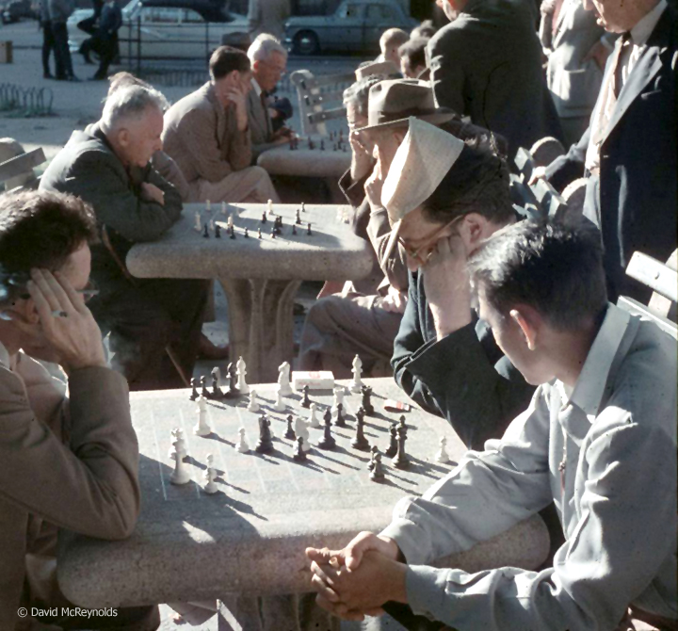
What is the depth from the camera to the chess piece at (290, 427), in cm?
273.4
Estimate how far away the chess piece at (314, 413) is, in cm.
282.6
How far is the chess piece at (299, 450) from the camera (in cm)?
258.6
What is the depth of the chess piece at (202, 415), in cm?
273.2
